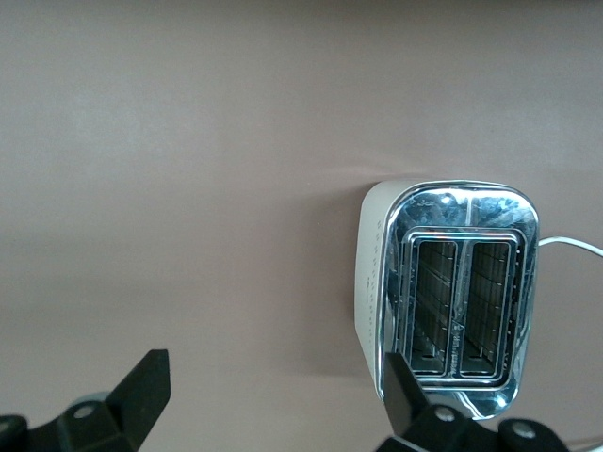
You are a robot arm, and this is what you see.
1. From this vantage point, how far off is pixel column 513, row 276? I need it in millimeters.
Somewhere near 354 millimeters.
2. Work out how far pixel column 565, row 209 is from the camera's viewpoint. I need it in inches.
Roughly 20.6 inches.
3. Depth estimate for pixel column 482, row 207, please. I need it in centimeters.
Roughly 33.9 centimeters from the viewpoint.
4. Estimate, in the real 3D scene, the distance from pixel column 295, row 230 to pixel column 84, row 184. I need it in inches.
Straight line: 12.1 inches.
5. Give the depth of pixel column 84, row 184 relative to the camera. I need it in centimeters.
Around 51.4 centimeters.
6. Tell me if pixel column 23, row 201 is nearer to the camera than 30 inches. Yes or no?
yes
